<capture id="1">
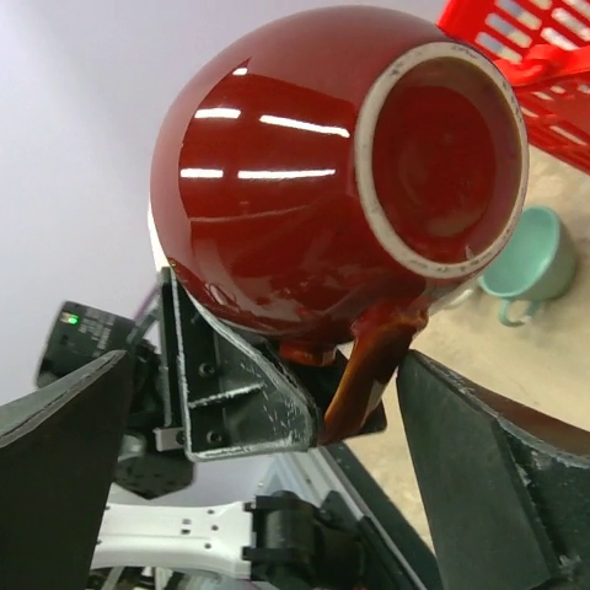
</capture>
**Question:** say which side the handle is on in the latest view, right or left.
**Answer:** right

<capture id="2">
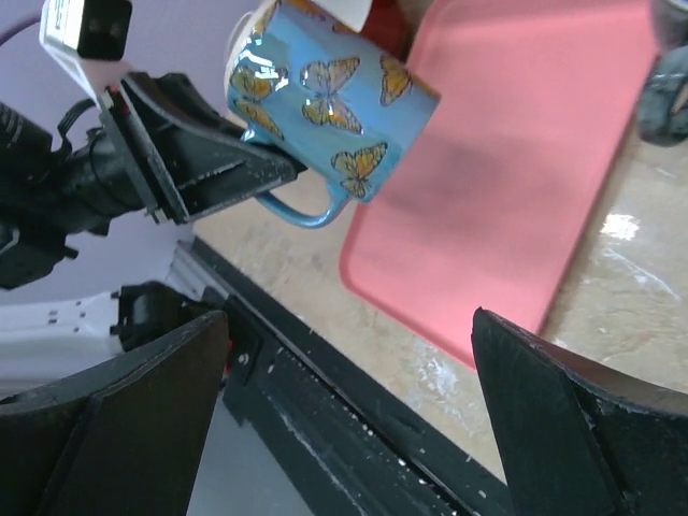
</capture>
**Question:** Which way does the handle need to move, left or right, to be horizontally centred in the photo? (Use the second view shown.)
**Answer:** left

